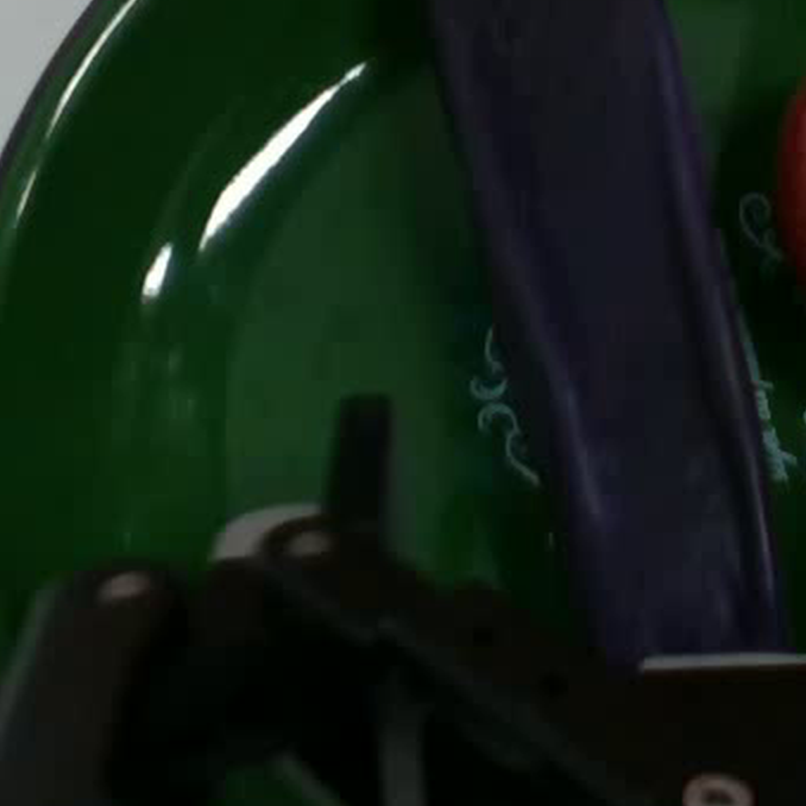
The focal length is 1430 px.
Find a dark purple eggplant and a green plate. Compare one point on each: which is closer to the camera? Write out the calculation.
Dark purple eggplant: pixel (597, 288), depth ~ 20.5 cm
Green plate: pixel (217, 288), depth ~ 23.7 cm
Compare the depths: 20.5 < 23.7
Answer: dark purple eggplant
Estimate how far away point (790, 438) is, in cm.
22.6
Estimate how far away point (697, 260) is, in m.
0.206
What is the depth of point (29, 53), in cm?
25.4
